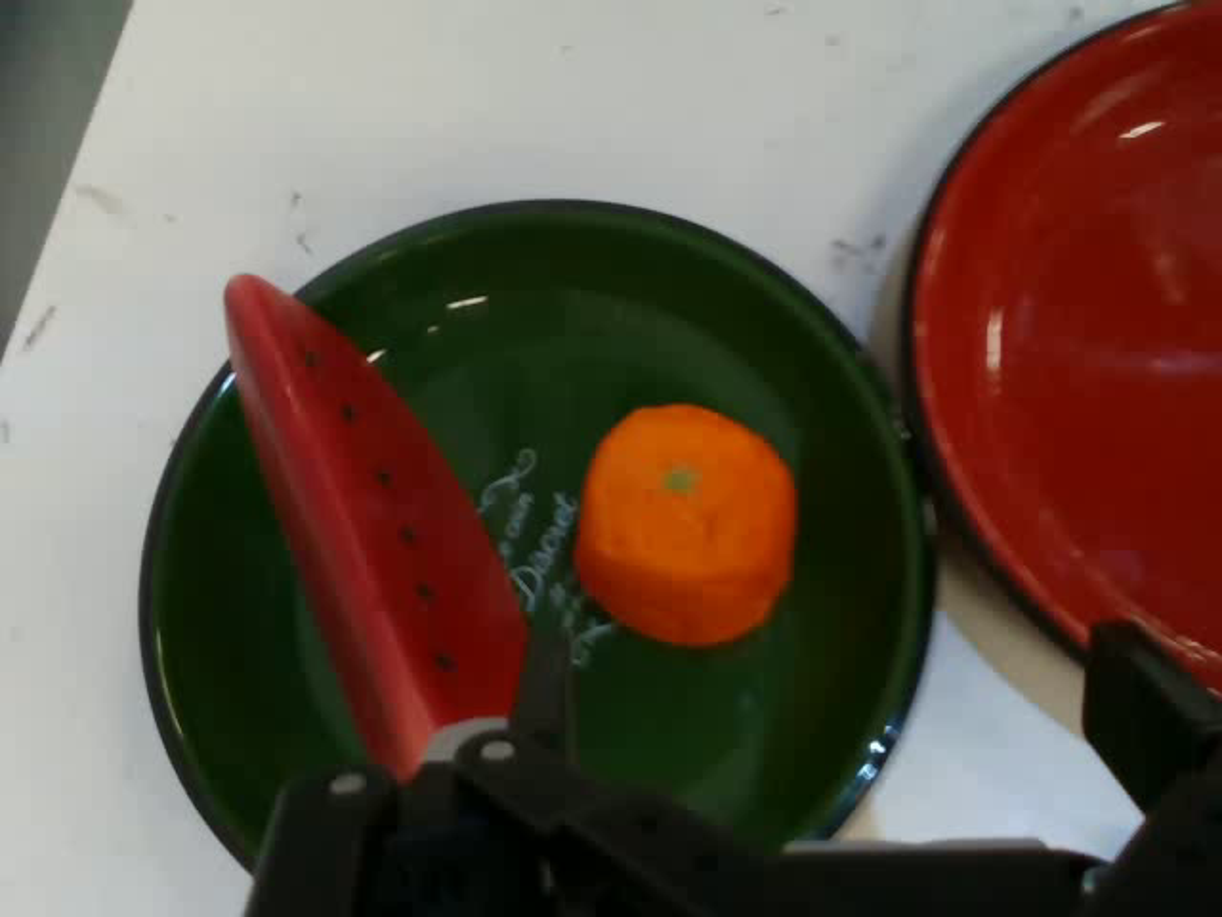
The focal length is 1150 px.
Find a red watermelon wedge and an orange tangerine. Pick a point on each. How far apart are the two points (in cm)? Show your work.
Red watermelon wedge: at (373, 526), depth ≈ 26.9 cm
Orange tangerine: at (686, 522), depth ≈ 29.2 cm
Gap in the image plane ≈ 7.5 cm
Depth gap = 29.2 − 26.9 = 2.3 cm
Total distance = √(gap in the image plane² + depth gap²) = √(7.5² + 2.3²) = 7.8 cm
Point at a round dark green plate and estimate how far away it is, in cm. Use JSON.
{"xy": [802, 648], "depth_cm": 32.3}
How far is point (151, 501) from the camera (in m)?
0.373
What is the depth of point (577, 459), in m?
0.355
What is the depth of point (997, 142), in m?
0.331
